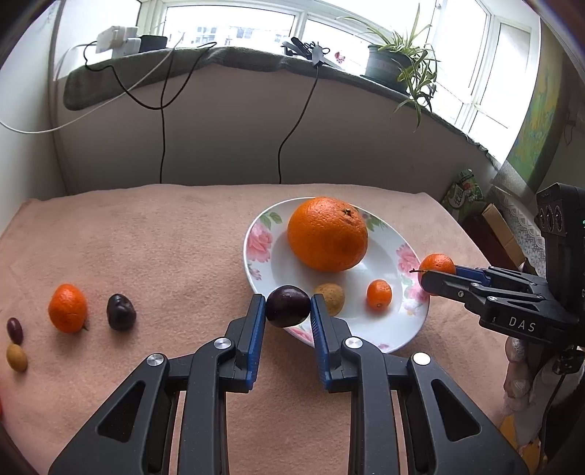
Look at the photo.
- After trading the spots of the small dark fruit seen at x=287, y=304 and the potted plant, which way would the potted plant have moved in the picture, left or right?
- Left.
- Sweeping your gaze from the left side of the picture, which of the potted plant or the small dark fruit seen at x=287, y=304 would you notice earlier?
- The small dark fruit.
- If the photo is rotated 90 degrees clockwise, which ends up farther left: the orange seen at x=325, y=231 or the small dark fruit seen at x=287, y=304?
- The small dark fruit.
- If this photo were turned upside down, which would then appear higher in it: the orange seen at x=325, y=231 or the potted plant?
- The orange.
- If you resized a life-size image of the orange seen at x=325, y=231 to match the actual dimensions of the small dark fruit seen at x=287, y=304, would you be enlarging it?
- No.
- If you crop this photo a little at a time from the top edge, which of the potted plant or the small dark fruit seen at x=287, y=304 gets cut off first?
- The potted plant.
